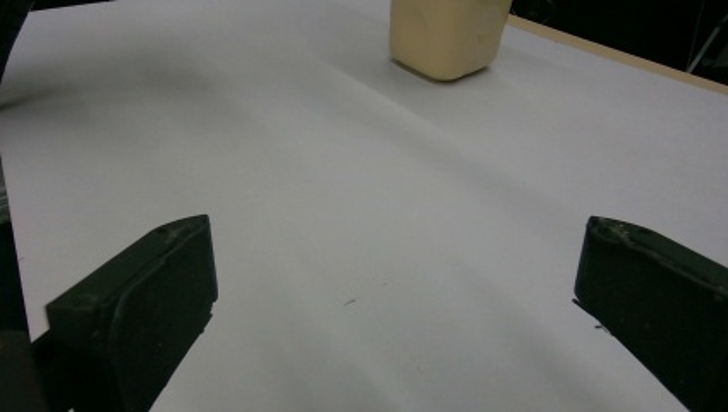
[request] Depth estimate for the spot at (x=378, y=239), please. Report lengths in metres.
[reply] 0.201
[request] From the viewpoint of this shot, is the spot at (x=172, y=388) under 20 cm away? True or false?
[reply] true
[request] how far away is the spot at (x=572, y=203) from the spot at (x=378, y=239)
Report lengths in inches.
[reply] 4.8
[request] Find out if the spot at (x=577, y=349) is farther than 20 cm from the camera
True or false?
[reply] false
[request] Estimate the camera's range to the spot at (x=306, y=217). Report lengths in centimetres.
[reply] 21.2
